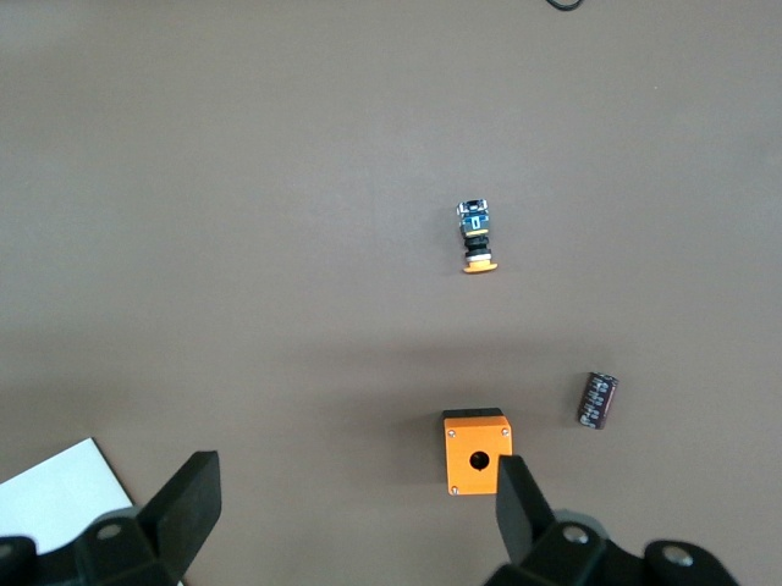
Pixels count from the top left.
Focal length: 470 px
Horizontally, the orange box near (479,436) is offset from the gripper to the right.
The forward distance from the fingertips along the gripper's axis to the orange box is 34.2 centimeters.
